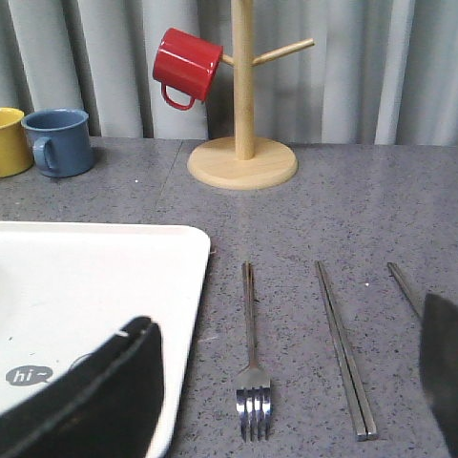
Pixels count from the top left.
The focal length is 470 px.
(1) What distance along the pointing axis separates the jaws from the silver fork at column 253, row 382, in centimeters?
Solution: Around 18.3 centimeters.
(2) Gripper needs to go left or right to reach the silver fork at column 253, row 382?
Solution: Left.
